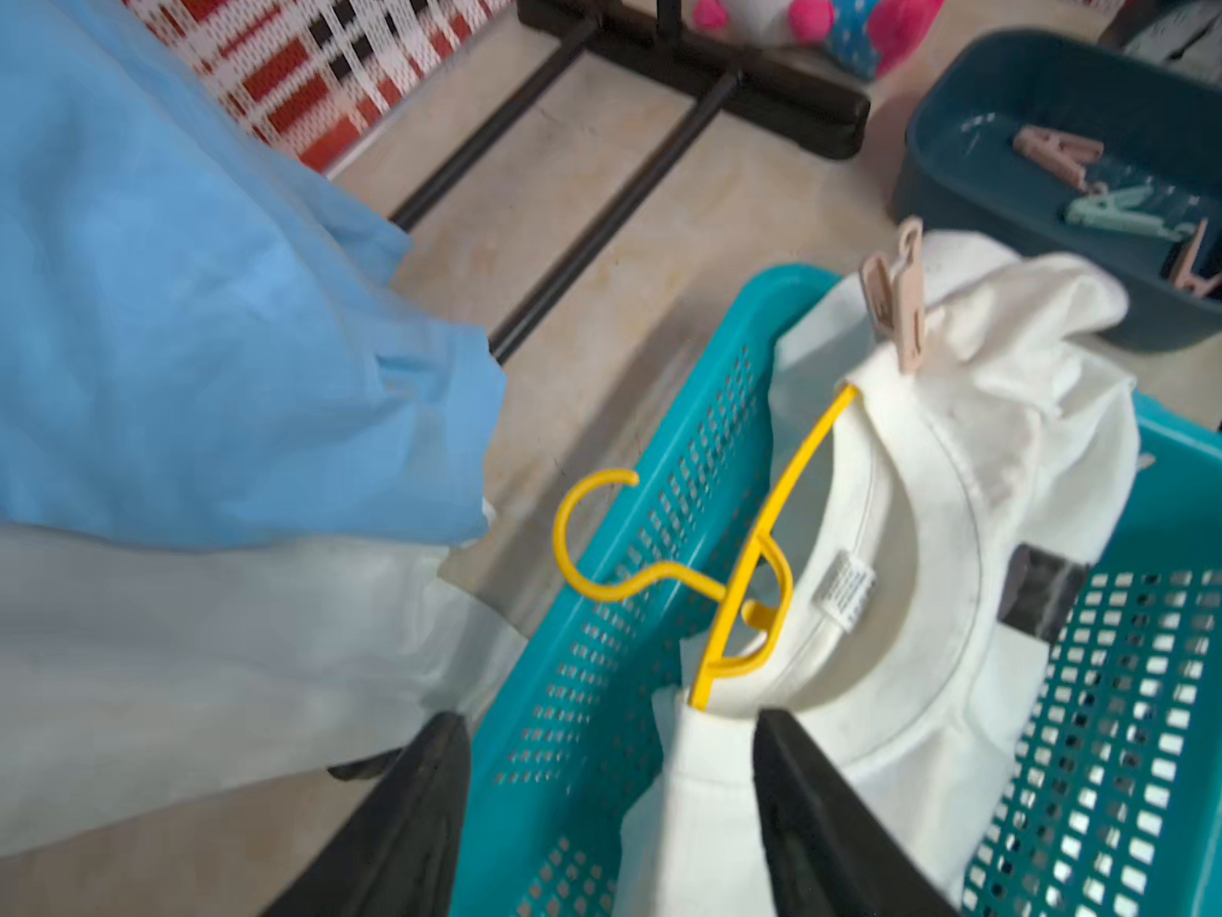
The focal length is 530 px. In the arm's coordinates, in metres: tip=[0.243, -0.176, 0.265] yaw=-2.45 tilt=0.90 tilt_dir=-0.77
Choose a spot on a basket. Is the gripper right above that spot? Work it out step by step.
Basket: pixel (1120, 823)
Going straight down, the gripper lands at: (663, 706)
Gap right in the image ≈ 0.188 m
Gap up in the image ≈ -0.039 m
Image right, in the arm's axes = (cos(yaw), sin(yaw)) = (cos(-2.45), sin(-2.45)) = (-0.770, -0.638)
Image up, in the arm's axes = (-sin(yaw), cos(yaw)) = (0.638, -0.770)
Move = gap right × image right + gap up × image up = 0.188 × (-0.770, -0.638) + (-0.039) × (0.638, -0.770) = (-0.170, -0.090) m
Goal = tip + move = (0.243, -0.176) + (-0.170, -0.090) = (0.073, -0.266) m
Distance to move = √((-0.170)² + (-0.090)²) = 0.192 m
Lined up (within 0.02 m)? 0.192 ≥ 0.02, so no
